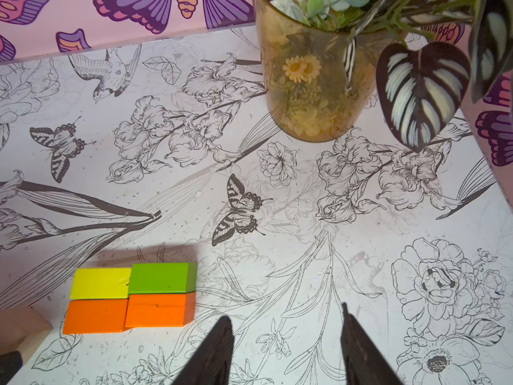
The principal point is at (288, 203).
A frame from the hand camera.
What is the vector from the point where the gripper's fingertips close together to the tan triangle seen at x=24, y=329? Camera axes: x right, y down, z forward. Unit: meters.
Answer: (-0.274, 0.076, 0.142)
